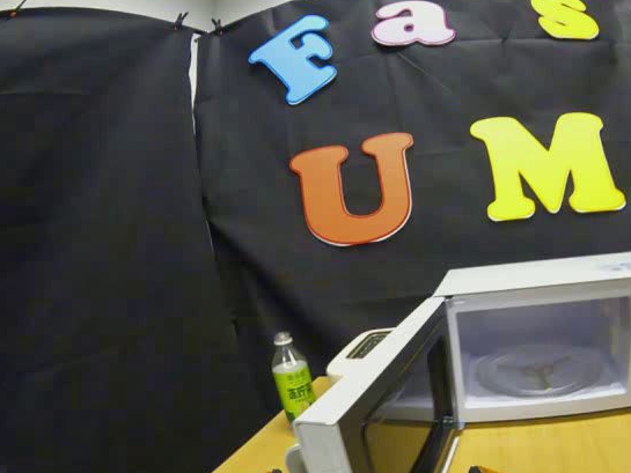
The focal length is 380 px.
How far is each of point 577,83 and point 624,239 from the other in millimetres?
462

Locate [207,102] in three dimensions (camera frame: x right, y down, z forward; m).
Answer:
(-0.332, -0.468, 1.021)

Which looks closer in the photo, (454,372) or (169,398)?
(454,372)

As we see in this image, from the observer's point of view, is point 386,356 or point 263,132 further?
point 263,132

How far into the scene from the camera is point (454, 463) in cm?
36.3

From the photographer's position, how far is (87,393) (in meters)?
0.627

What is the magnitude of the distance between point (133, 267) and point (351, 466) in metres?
0.746

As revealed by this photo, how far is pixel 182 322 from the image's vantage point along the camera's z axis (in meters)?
0.823

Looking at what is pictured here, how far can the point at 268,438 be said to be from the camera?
53.2 cm

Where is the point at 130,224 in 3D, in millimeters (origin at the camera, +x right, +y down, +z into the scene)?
(-437, -52, 800)

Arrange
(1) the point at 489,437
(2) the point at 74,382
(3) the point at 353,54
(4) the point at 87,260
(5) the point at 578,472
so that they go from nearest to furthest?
(5) the point at 578,472 → (1) the point at 489,437 → (2) the point at 74,382 → (4) the point at 87,260 → (3) the point at 353,54

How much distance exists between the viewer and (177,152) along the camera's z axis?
3.028ft

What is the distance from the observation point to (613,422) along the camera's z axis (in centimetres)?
32.4

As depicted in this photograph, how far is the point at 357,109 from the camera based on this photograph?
34.59 inches

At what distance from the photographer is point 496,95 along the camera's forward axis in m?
0.765

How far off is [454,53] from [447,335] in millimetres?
805

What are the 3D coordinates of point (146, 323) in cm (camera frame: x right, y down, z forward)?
(-39.4, 20.0, 76.6)

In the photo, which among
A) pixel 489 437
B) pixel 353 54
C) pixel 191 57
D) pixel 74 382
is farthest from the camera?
pixel 191 57

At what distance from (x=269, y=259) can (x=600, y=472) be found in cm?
81.5

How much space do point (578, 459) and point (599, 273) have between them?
11.35 inches

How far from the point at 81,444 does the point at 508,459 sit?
834mm

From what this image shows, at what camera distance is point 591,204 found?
0.663 m
